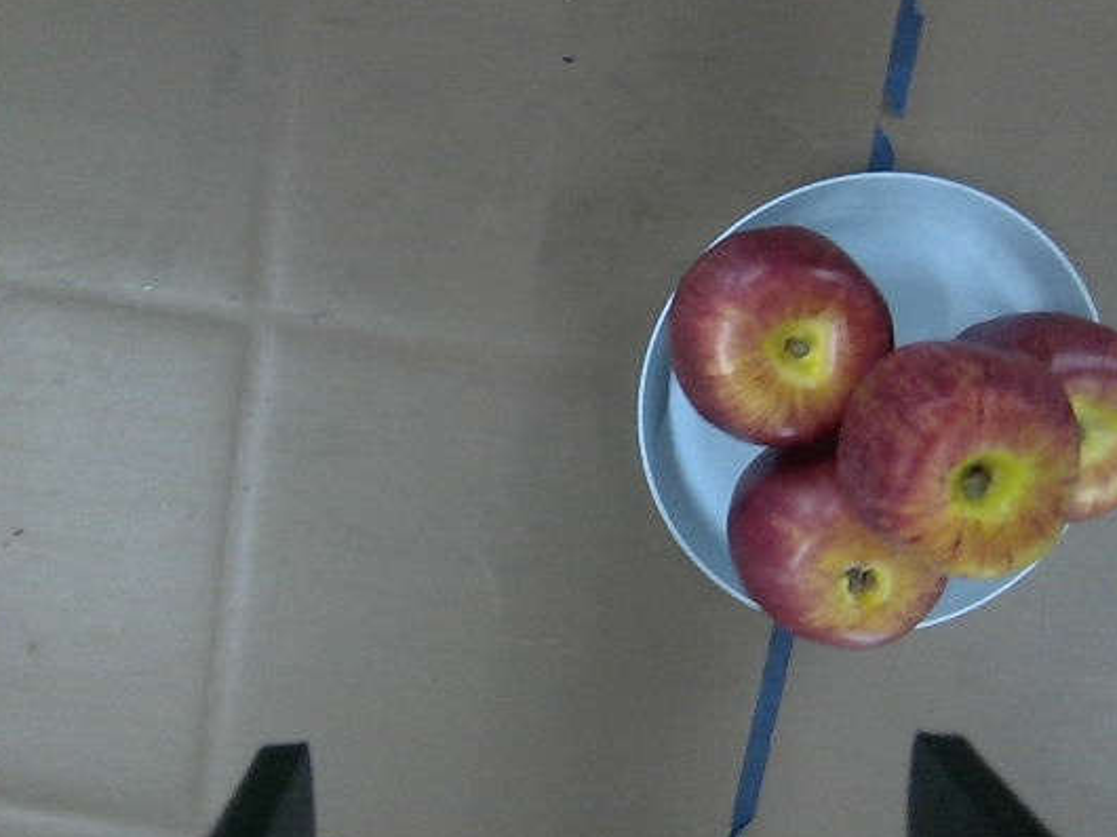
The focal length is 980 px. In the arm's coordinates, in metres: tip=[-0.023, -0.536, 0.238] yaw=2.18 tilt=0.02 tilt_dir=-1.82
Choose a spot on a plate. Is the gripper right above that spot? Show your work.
Plate: at (953, 256)
Where the gripper would land: (571, 489)
Gap right in the picture ≈ 0.152 m
Gap up in the picture ≈ 0.092 m
Picture right, in the arm's axes = (cos(yaw), sin(yaw)) = (cos(2.18), sin(2.18)) = (-0.572, 0.820)
Picture up, in the arm's axes = (-sin(yaw), cos(yaw)) = (-0.820, -0.572)
Move = gap right × picture right + gap up × picture up = 0.152 × (-0.572, 0.820) + 0.092 × (-0.820, -0.572) = (-0.162, 0.072) m
New position = tip + move = (-0.023, -0.536) + (-0.162, 0.072) = (-0.185, -0.464) m
Length of the move = √((-0.162)² + 0.072²) = 0.177 m
Lined up (within 0.02 m)? 0.177 ≥ 0.02, so no
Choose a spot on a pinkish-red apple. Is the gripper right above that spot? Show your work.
Pinkish-red apple: at (957, 439)
Where the gripper would land: (571, 489)
Gap right in the picture ≈ 0.108 m
Gap up in the picture ≈ 0.036 m
Picture right, in the arm's axes = (cos(yaw), sin(yaw)) = (cos(2.18), sin(2.18)) = (-0.572, 0.820)
Picture up, in the arm's axes = (-sin(yaw), cos(yaw)) = (-0.820, -0.572)
Move = gap right × picture right + gap up × picture up = 0.108 × (-0.572, 0.820) + 0.036 × (-0.820, -0.572) = (-0.091, 0.068) m
New position = tip + move = (-0.023, -0.536) + (-0.091, 0.068) = (-0.114, -0.468) m
Length of the move = √((-0.091)² + 0.068²) = 0.114 m
Lined up (within 0.02 m)? 0.114 ≥ 0.02, so no
